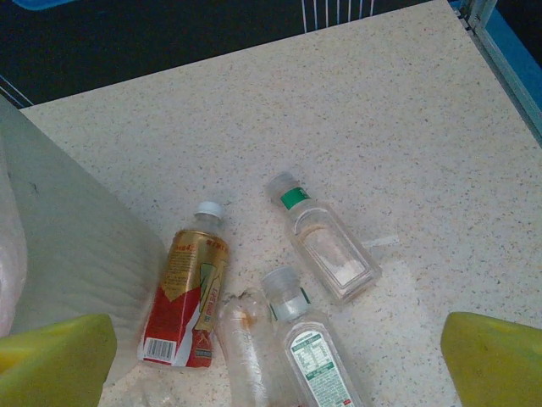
Can the hand, opened 2 inches, get around the red-and-gold bottle? Answer in JSON. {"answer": false}
Give me a length estimate for the red-and-gold bottle. Answer in inches. No need to be exact. Answer in JSON. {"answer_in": 7}
Where along the depth axis is the red-and-gold bottle, counting from the camera, in inches? No need to be exact. Answer in JSON. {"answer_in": 13}
